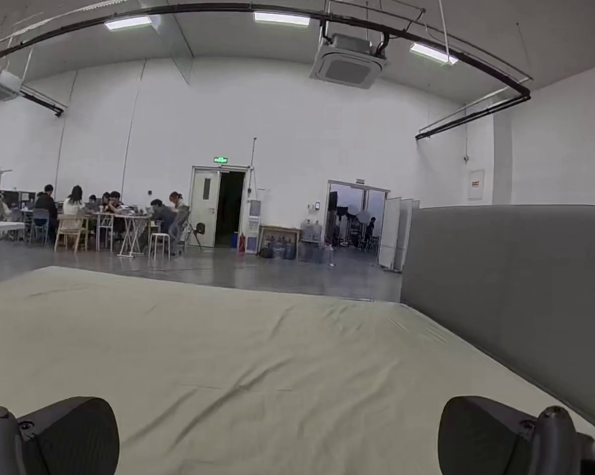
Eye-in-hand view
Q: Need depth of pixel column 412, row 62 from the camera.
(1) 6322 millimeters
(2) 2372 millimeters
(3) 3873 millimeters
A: (1) 6322 millimeters
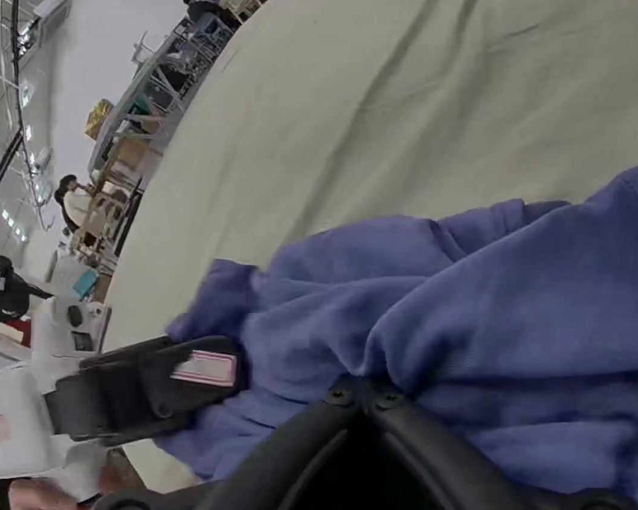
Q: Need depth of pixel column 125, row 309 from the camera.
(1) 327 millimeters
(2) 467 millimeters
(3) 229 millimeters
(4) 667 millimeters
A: (4) 667 millimeters
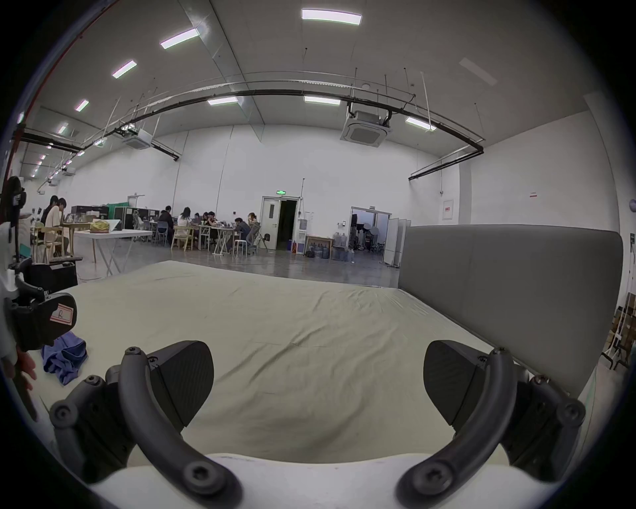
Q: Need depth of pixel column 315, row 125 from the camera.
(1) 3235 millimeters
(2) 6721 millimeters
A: (2) 6721 millimeters
